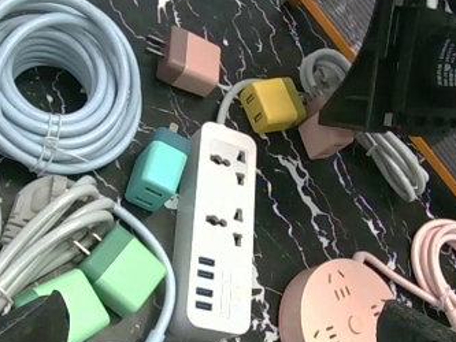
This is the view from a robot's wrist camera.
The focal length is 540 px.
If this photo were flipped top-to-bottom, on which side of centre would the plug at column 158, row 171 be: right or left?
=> left
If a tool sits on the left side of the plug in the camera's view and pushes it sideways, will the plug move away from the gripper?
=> no
